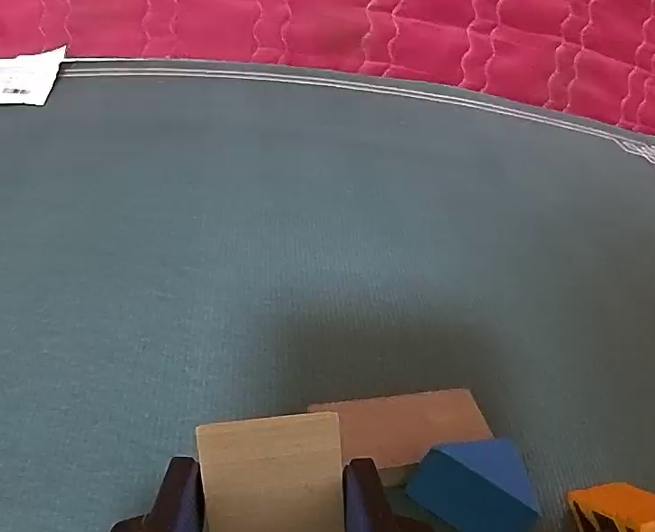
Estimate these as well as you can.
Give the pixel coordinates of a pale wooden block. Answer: [274, 499]
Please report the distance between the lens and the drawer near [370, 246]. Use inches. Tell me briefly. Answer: I'd need a view that shows the drawer, and this one doesn't.
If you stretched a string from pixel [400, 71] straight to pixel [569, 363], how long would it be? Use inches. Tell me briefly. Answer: 14.0 inches or so.
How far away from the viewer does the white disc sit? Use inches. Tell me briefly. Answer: This image doesn't seem to have a white disc in it.
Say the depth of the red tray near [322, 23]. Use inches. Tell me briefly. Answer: This photo doesn't show any red tray.
